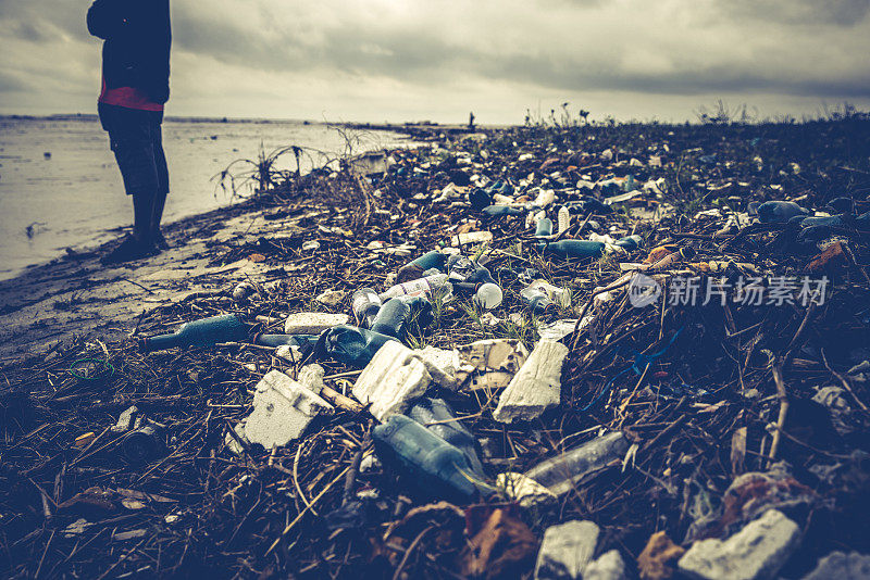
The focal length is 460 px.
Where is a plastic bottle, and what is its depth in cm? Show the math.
Position in the image: (425, 459)
Edges: (377, 426), (476, 496)
Apparent size = √((476 - 377)² + (496 - 426)²) = 121 px
Actual size ≈ 22.9 cm
Depth = focal length · actual size / apparent size = 460 · 22.9 / 121 = 87.1 cm
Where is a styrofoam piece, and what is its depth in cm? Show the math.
Position in the image: (282, 411)
Edges: (246, 438), (309, 389)
Apparent size = √((309 - 246)² + (438 - 389)²) = 80 px
Actual size ≈ 18.5 cm
Depth = focal length · actual size / apparent size = 460 · 18.5 / 80 = 106.4 cm
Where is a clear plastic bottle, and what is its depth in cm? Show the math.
Position in the image: (579, 463)
Edges: (537, 481), (626, 440)
Apparent size = √((626 - 537)² + (481 - 440)²) = 98 px
Actual size ≈ 19.4 cm
Depth = focal length · actual size / apparent size = 460 · 19.4 / 98 = 91.1 cm
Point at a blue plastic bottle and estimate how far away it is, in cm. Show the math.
Position in the image: (199, 333)
Edges: (139, 345), (247, 325)
Apparent size = √((247 - 139)² + (345 - 325)²) = 110 px
Actual size ≈ 34.6 cm
Depth = focal length · actual size / apparent size = 460 · 34.6 / 110 = 144.7 cm
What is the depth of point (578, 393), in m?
1.06
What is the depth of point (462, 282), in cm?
165.3
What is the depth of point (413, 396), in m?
1.02
